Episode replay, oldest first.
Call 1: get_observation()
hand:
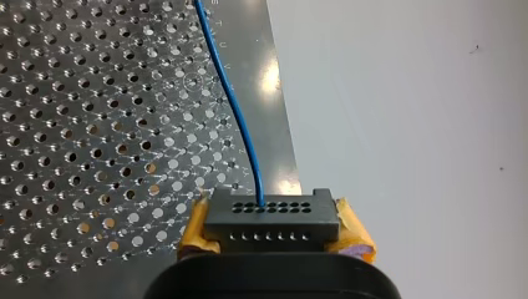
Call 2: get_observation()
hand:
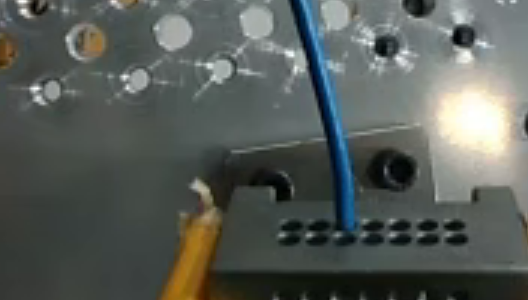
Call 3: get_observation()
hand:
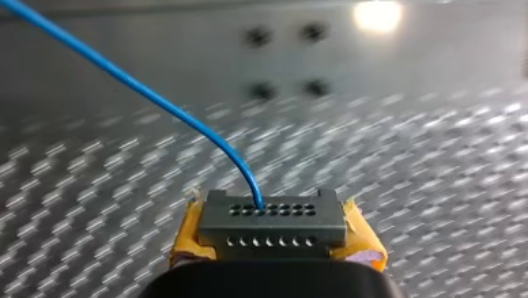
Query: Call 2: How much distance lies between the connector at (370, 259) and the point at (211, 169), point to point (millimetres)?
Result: 108
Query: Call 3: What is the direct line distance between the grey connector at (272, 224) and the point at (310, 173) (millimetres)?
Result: 136
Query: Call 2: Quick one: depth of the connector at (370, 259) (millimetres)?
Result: 115
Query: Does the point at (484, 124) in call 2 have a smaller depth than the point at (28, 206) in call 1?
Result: Yes
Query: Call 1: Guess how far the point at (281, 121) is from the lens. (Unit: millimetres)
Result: 356
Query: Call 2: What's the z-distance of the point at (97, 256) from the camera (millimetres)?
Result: 218
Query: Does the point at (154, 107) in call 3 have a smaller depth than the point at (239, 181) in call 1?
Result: Yes
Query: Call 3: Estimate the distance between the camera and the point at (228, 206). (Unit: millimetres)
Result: 124
